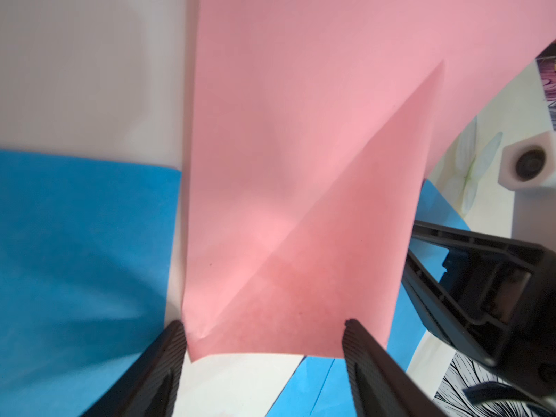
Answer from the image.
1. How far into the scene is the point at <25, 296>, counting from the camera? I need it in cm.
5.9 cm
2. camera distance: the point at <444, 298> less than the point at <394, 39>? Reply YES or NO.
NO
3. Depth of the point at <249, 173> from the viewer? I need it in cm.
8.3 cm
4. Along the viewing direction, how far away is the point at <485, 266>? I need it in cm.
14.6 cm
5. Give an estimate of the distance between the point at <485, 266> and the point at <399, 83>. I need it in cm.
12.1 cm
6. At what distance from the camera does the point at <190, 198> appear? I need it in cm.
7.5 cm
